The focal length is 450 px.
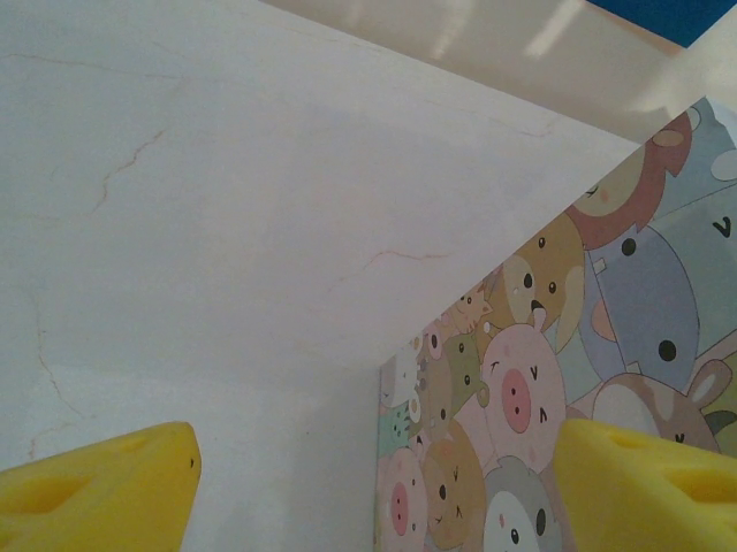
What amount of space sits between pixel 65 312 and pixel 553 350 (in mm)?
288

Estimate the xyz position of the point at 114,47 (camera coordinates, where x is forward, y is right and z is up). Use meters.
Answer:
(0.395, -0.225, 0.201)

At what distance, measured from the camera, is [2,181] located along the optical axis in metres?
0.309

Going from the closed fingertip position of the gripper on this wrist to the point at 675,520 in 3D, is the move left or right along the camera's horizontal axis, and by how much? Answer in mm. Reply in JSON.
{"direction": "right", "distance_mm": 38}

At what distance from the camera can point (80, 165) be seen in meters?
0.335

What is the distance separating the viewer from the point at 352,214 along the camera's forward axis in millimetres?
408

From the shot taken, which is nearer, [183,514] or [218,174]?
[183,514]

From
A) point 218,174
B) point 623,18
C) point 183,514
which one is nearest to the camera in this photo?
point 183,514

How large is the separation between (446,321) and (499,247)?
0.715 feet

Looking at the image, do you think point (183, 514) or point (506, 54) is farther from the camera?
point (506, 54)

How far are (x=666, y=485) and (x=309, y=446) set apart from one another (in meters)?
0.268

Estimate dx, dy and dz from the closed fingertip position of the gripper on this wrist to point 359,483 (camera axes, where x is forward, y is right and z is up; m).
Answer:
(0.211, -0.008, -0.106)

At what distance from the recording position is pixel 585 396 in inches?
6.13

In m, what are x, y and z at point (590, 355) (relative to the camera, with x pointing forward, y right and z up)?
(0.157, 0.077, -0.028)

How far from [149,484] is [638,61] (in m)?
0.704

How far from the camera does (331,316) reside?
353 mm

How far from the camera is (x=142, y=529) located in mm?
73

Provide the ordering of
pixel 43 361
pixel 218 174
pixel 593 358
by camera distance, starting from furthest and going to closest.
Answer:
1. pixel 218 174
2. pixel 43 361
3. pixel 593 358

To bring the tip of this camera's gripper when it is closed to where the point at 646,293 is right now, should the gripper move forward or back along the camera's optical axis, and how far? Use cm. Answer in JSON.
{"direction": "forward", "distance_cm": 4.6}

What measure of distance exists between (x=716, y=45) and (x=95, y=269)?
2.378ft

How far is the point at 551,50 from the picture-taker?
0.562 metres

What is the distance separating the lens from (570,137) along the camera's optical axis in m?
0.604

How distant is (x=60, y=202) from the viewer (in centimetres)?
31.7

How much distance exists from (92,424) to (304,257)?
0.184 meters

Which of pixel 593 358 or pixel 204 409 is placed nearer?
pixel 593 358

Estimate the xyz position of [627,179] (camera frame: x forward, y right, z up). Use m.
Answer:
(0.155, 0.089, 0.033)

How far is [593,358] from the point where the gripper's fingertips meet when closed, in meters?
0.098
